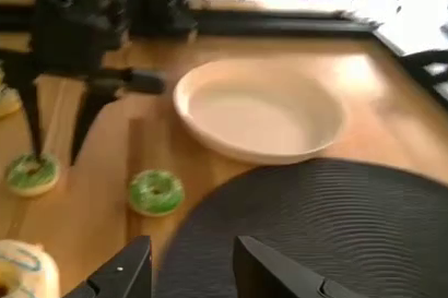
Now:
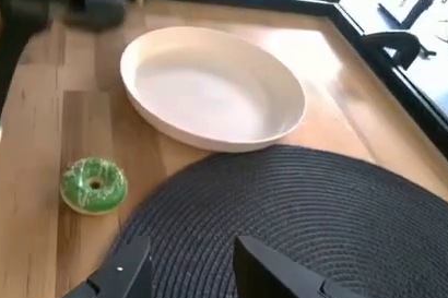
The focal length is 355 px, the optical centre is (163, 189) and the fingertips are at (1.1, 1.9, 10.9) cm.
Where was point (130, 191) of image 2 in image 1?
[186, 196]
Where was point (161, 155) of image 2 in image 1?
[211, 168]
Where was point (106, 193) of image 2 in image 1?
[165, 198]
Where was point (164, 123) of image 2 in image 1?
[212, 142]
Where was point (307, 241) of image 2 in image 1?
[348, 241]
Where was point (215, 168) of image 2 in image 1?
[261, 178]
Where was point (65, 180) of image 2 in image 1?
[130, 188]
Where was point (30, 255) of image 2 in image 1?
[103, 245]
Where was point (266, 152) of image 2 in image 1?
[309, 164]
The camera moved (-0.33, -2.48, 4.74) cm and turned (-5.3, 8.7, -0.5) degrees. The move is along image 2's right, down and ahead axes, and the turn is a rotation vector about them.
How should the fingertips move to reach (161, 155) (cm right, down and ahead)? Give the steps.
Match in image 1: (211, 168)
Lens distortion: small
Corrected for the turn = (211, 168) rotated by (5.3, -8.7, 0.5) degrees = (157, 135)
Disparity in y = 135 − 155 = -20 px
Pixels from centre = 135 − 189 = -54 px
Depth = (focal length × move down − pixels from centre × move ahead) ÷ disparity = (355 × (-2.48) − (-54) × 4.74) ÷ (-20) = (-880.4 − (-255.96)) ÷ (-20) = -624.44 ÷ (-20) = 31.2 cm
Right of the camera = (x − centre x) × depth ÷ focal length = (161 − 163) × 31.2 ÷ 355 = -0.2 cm
Down from the camera = (y − centre y) × depth ÷ focal length = (155 − 189) × 31.2 ÷ 355 = -3.0 cm
Offset = (right, down, depth) − fingertips = (-0.2, -3.0, 31.2) − (1.1, 1.9, 10.9) = (-1.3, -4.9, 20.3) cm
Between the fingers? no
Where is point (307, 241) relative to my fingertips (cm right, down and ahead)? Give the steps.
Match in image 1: (348, 241)
Lens distortion: small
Corrected for the turn = (348, 241) rotated by (5.3, -8.7, 0.5) degrees = (282, 207)
Disparity in y = 207 − 241 = -34 px
Pixels from centre = 207 − 189 = 18 px
Depth = (focal length × move down − pixels from centre × move ahead) ÷ disparity = (355 × (-2.48) − 18 × 4.74) ÷ (-34) = (-880.4 − 85.32) ÷ (-34) = -965.72 ÷ (-34) = 28.4 cm
Right of the camera = (x − centre x) × depth ÷ focal length = (307 − 163) × 28.4 ÷ 355 = 11.5 cm
Down from the camera = (y − centre y) × depth ÷ focal length = (241 − 189) × 28.4 ÷ 355 = 4.2 cm
Offset = (right, down, depth) − fingertips = (11.5, 4.2, 28.4) − (1.1, 1.9, 10.9) = (10.4, 2.3, 17.5) cm
Between the fingers? no
